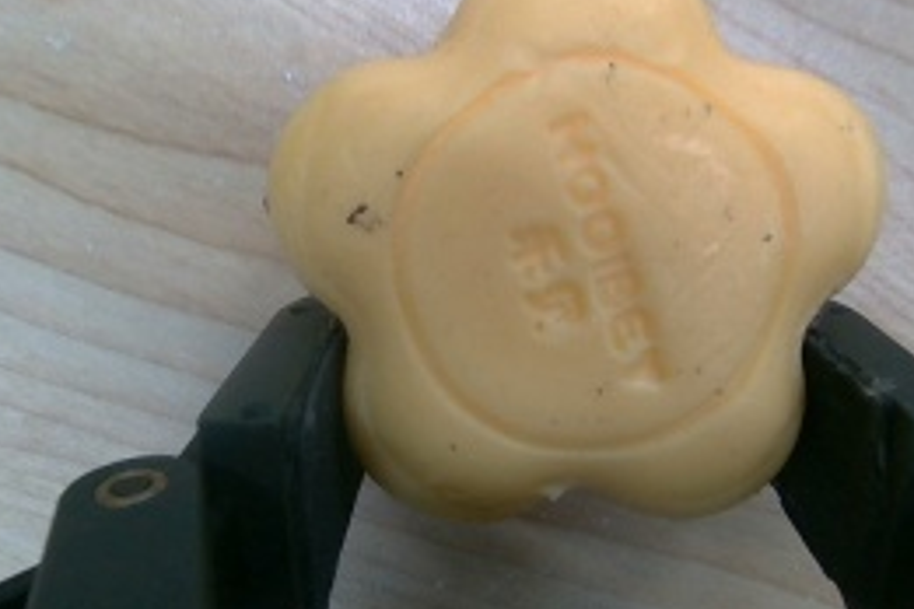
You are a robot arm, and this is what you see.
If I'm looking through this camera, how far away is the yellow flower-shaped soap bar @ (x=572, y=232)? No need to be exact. 7 centimetres
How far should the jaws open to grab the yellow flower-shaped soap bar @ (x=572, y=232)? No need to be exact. 6 centimetres
